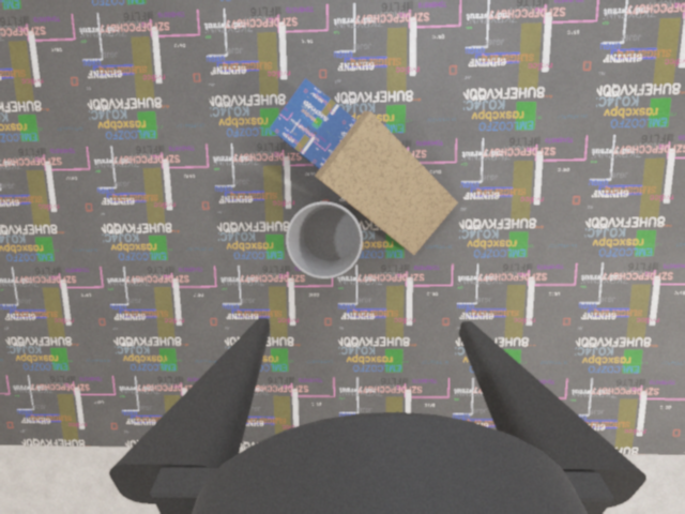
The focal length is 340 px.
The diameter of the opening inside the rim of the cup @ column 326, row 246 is 0.083 metres.
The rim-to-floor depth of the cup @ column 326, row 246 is 0.091 metres.
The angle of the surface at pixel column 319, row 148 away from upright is 90°.
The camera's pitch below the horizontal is 82°.
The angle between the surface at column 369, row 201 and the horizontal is 28°.
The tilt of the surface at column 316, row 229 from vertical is 90°.
